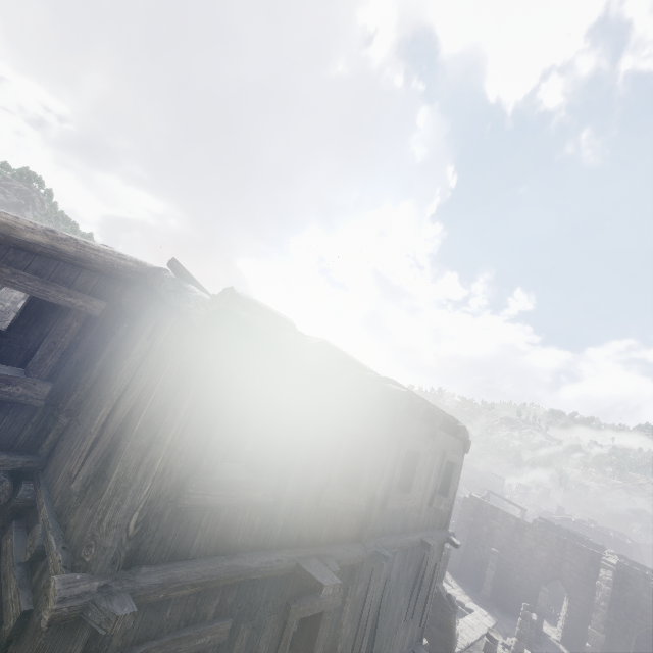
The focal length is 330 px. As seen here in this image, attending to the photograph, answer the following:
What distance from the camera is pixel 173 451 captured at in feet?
10.8

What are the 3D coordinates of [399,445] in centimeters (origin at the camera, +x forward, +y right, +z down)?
(675, 151, 246)

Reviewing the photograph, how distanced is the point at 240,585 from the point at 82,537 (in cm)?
199

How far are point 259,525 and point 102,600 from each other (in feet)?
5.97

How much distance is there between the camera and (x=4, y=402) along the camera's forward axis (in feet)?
12.9

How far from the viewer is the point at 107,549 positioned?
2875 mm

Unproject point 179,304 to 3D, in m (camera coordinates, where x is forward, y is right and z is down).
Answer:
(4.01, -1.81, -0.27)

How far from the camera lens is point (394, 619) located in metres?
7.27

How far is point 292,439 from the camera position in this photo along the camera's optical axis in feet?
14.9

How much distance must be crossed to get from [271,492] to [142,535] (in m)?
1.55

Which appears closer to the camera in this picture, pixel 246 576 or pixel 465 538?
pixel 246 576

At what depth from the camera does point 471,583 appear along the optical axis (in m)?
28.4

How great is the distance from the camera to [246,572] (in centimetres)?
393

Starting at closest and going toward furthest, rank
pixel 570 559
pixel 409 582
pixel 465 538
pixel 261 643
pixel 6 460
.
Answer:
pixel 6 460 < pixel 261 643 < pixel 409 582 < pixel 570 559 < pixel 465 538

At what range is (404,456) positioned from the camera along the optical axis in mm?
6902

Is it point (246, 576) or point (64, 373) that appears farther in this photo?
point (64, 373)

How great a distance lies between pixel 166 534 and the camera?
10.9ft

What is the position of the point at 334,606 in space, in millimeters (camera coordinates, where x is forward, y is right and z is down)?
(5395, 126, 4627)

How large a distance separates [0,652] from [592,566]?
34755mm

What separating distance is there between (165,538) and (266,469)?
4.16 ft

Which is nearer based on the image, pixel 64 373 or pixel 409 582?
pixel 64 373

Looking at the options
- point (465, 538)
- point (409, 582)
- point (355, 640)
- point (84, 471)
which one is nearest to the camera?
point (84, 471)

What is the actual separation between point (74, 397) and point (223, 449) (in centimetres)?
245
